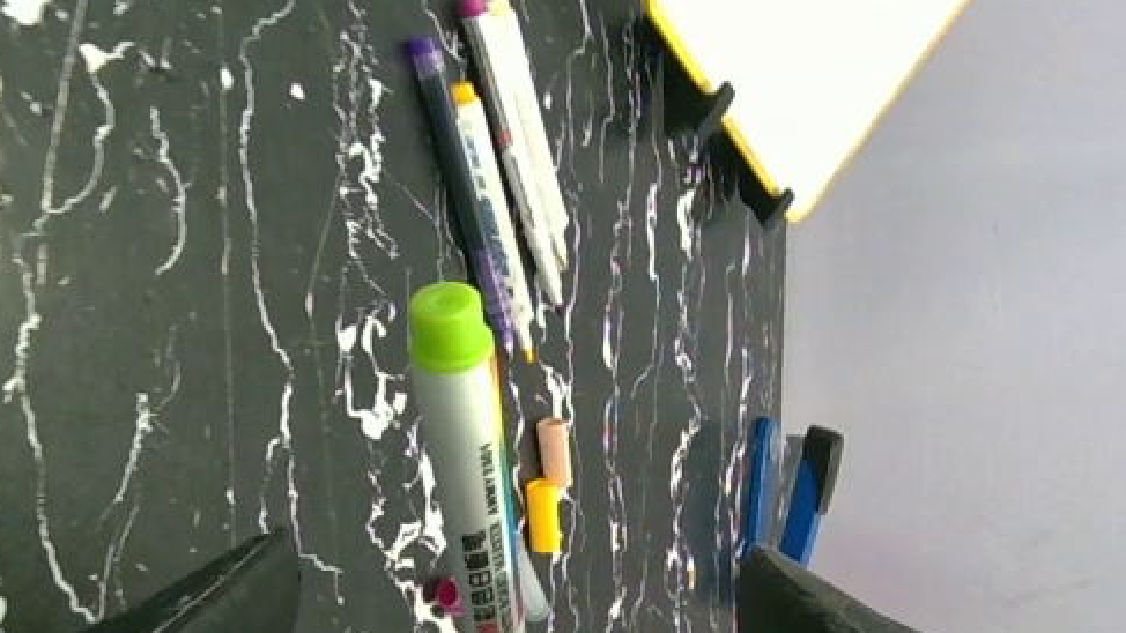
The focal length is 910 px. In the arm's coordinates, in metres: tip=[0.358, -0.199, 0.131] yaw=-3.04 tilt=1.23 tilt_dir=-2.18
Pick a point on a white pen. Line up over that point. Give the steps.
White pen: at (495, 70)
Going straight down, the gripper lands at: (63, 509)
Gap right in the image ≈ 0.170 m
Gap up in the image ≈ 0.145 m
Image right, in the arm's axes = (cos(yaw), sin(yaw)) = (cos(-3.04), sin(-3.04)) = (-0.995, -0.101)
Image up, in the arm's axes = (-sin(yaw), cos(yaw)) = (0.101, -0.995)
Move = gap right * image right + gap up * image up = 0.170 * (-0.995, -0.101) + 0.145 * (0.101, -0.995) = (-0.155, -0.161) m
New position = tip + move = (0.358, -0.199) + (-0.155, -0.161) = (0.203, -0.360) m
Distance to move = sqrt((-0.155)^2 + (-0.161)^2) = 0.223 m
Lined up to begin with (within 0.02 m)? 0.223 >= 0.02, so no
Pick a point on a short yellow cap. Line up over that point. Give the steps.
Short yellow cap: at (542, 493)
Going straight down, the gripper lands at: (63, 509)
Gap right in the image ≈ 0.214 m
Gap up in the image ≈ -0.019 m
Image right, in the arm's axes = (cos(yaw), sin(yaw)) = (cos(-3.04), sin(-3.04)) = (-0.995, -0.101)
Image up, in the arm's axes = (-sin(yaw), cos(yaw)) = (0.101, -0.995)
Move = gap right * image right + gap up * image up = 0.214 * (-0.995, -0.101) + (-0.019) * (0.101, -0.995) = (-0.215, -0.003) m
New position = tip + move = (0.358, -0.199) + (-0.215, -0.003) = (0.143, -0.202) m
Distance to move = sqrt((-0.215)^2 + (-0.003)^2) = 0.215 m
Lined up to begin with (within 0.02 m)? 0.215 >= 0.02, so no
